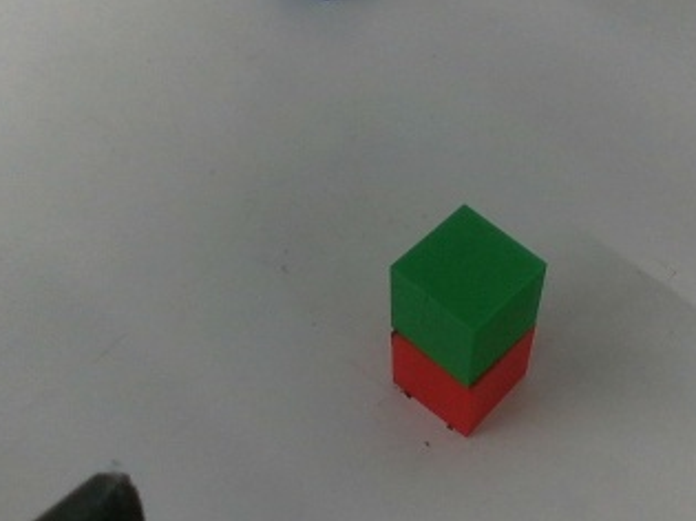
Which is farther away in this picture, the spot at pixel (67, 84) or the spot at pixel (122, 310)? Answer in a sentence. Measured from the camera, the farther of the spot at pixel (67, 84) and the spot at pixel (122, 310) is the spot at pixel (67, 84).
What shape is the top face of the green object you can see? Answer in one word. Square
Estimate the distance that separates the spot at pixel (582, 473) and the green cube at (465, 283). Measure in centimeters. Answer in a sentence. The distance of the spot at pixel (582, 473) from the green cube at (465, 283) is about 13.4 cm.
Guess how far the spot at pixel (34, 455) is from the lens. Measure in centimeters. Answer in a sentence. The camera sees the spot at pixel (34, 455) at a depth of 50.8 cm.
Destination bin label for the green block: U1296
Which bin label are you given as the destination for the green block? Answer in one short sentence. The green block should go to bin U1296.
Camera distance of the green cube at (465, 283), in centimeters? Answer in a sentence. From where the picture was taken, the green cube at (465, 283) is about 42.2 cm away.
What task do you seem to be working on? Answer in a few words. Stacking coloured blocks
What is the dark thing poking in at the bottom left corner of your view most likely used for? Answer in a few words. Gripping objects
